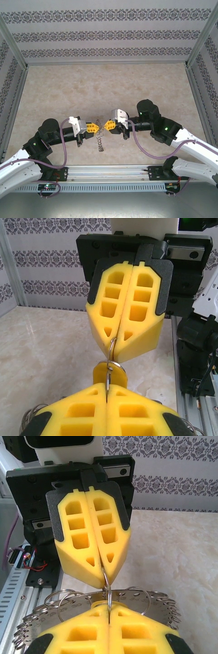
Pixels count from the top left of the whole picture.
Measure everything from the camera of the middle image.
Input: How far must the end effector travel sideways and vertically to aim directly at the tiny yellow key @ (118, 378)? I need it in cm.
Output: 0.7 centimeters right; 0.1 centimeters up
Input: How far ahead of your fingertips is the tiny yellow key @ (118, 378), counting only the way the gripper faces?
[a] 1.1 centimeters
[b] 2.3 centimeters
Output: a
